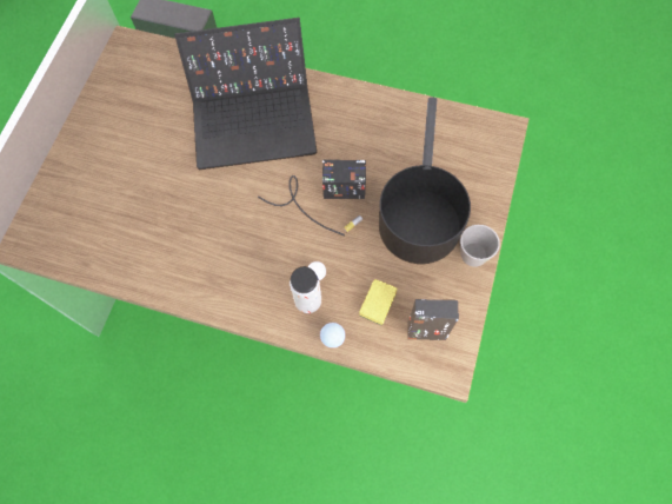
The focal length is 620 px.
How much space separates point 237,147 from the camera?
5.100 ft

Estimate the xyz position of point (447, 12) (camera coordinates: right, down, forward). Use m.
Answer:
(0.470, -1.007, 2.616)

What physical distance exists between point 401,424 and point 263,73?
1.161 m

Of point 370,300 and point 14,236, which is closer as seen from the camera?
point 370,300

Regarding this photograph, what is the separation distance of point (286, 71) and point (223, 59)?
0.162 metres

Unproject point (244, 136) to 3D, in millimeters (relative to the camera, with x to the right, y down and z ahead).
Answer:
(-233, -294, 1567)

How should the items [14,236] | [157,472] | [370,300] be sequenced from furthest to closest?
[157,472] → [14,236] → [370,300]

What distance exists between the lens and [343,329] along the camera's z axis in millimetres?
1353

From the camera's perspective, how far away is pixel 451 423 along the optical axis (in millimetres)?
1990

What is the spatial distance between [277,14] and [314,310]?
1698 millimetres

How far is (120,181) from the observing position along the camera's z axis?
5.046 ft

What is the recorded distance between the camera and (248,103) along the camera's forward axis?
5.260 ft

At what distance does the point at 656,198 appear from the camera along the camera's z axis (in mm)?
2274

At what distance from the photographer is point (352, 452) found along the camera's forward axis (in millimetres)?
1961

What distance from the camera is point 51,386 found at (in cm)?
205.5

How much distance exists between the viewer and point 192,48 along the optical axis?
1.506 meters

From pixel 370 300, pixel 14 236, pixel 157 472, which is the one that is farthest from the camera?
pixel 157 472

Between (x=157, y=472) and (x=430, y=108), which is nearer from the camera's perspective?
(x=430, y=108)

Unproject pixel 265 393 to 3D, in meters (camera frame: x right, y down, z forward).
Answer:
(-0.233, 0.468, 2.034)

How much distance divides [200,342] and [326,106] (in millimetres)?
952

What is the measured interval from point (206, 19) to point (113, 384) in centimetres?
136.0

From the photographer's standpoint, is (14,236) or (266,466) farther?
(266,466)

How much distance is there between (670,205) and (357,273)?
1438 mm
